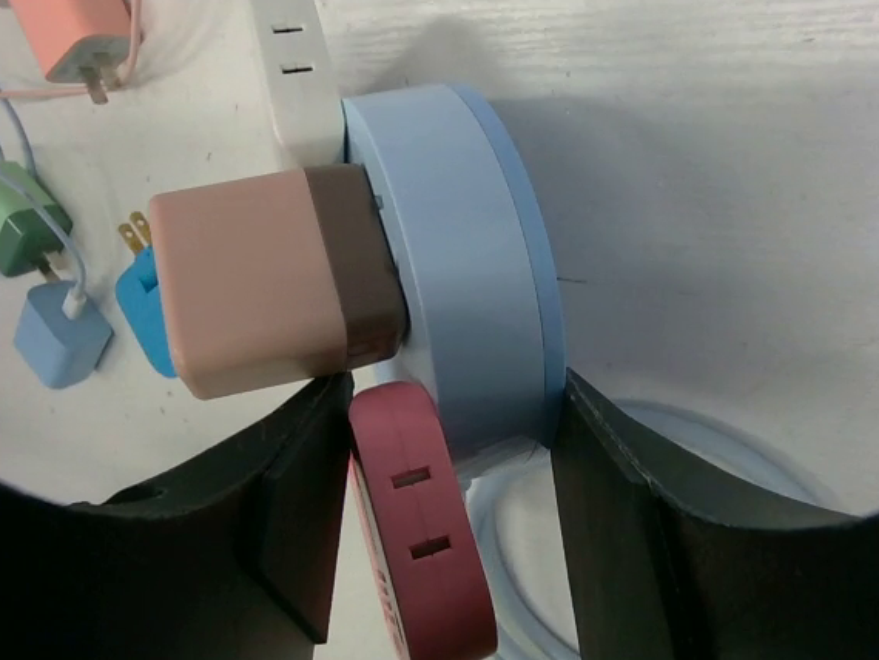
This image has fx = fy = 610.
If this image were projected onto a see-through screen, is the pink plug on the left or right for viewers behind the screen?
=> right
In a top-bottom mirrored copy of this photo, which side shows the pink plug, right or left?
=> left
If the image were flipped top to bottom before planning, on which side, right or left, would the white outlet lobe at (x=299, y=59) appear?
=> left
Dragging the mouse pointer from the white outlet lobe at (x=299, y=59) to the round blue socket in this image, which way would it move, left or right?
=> right
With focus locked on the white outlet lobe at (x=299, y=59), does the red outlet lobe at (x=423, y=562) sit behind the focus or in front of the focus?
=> in front of the focus
